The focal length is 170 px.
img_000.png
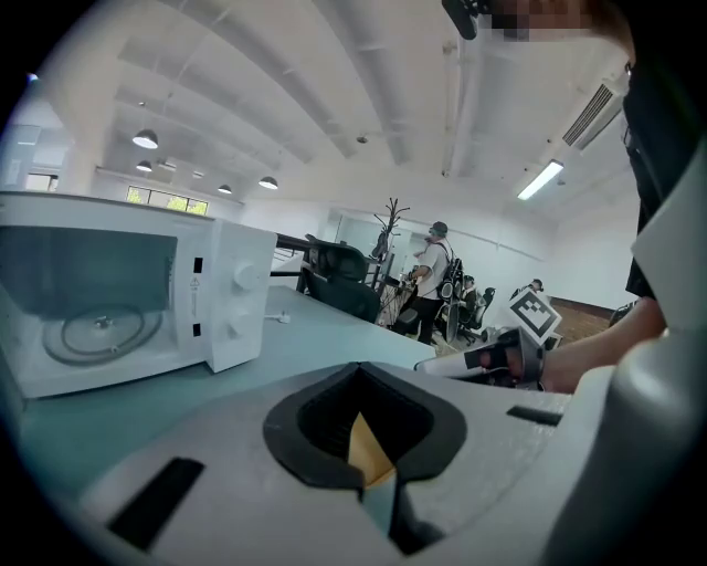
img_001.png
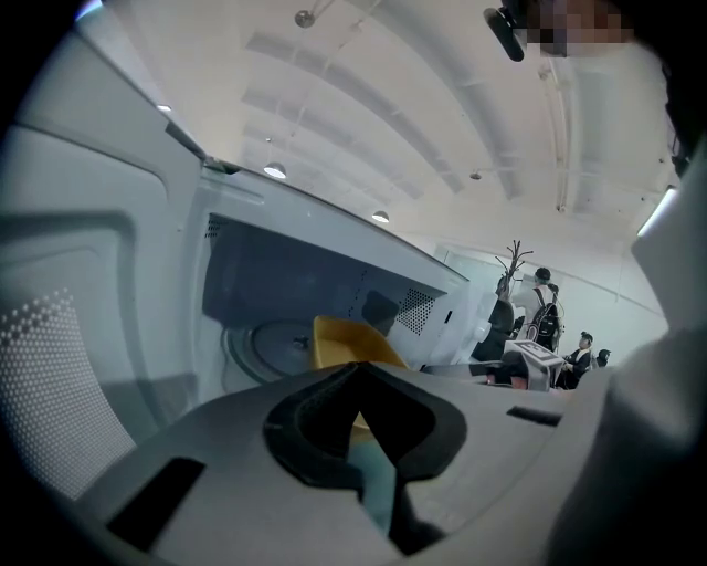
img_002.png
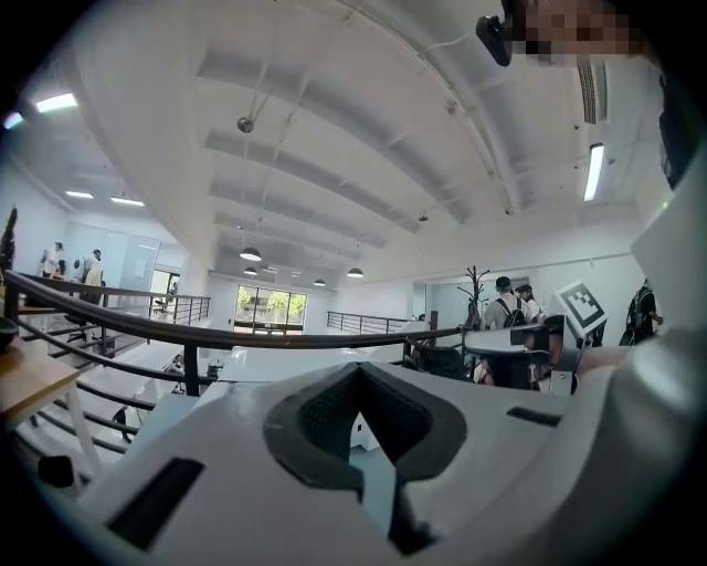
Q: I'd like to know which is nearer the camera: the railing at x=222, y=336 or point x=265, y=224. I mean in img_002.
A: The railing at x=222, y=336
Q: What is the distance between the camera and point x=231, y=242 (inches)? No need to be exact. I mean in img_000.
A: Approx. 8 inches
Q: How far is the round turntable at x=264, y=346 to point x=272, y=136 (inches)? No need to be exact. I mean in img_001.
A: Approx. 208 inches
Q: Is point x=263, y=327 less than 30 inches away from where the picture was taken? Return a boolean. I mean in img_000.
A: True
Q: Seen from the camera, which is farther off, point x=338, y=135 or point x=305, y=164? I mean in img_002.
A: Point x=305, y=164
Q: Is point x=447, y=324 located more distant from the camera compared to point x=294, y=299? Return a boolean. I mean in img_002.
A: False
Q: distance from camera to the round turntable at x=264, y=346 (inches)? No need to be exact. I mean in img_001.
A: Approx. 10 inches
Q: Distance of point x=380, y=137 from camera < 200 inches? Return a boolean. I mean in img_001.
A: True
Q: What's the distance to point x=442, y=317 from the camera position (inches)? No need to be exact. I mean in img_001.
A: Approx. 10 inches
